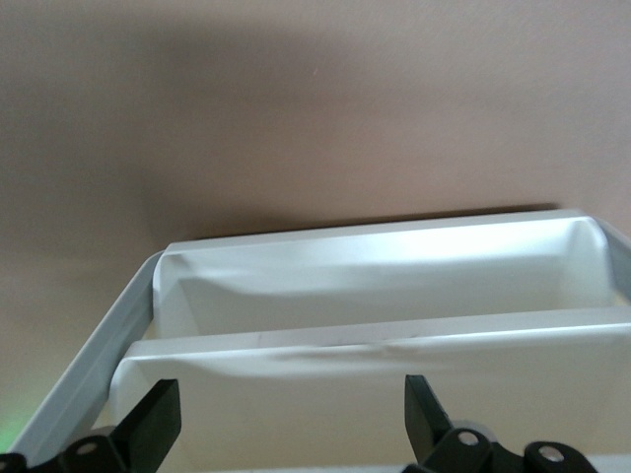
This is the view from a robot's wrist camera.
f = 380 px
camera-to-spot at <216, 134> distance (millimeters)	214
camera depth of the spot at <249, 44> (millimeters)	189
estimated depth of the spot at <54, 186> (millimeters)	232
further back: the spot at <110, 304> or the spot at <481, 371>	spot at <110, 304>
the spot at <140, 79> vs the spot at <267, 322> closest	spot at <140, 79>
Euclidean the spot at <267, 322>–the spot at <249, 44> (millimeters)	168
